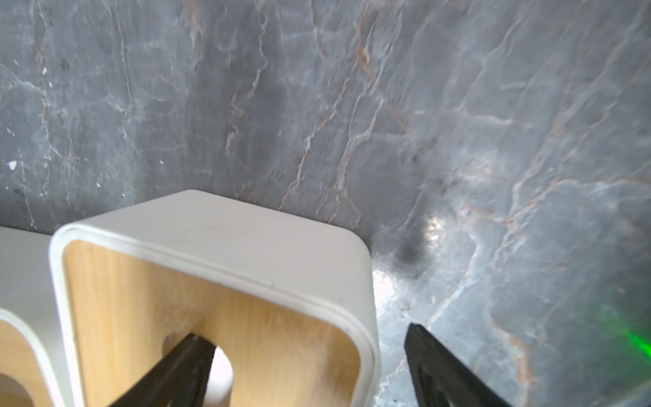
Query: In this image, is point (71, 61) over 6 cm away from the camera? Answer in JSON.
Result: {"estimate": true}
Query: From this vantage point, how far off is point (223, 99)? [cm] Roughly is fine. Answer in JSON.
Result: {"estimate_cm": 12}
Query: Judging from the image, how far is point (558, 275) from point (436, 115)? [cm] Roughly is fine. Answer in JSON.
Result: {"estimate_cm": 9}
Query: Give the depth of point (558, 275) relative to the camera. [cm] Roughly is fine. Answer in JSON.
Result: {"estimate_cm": 11}
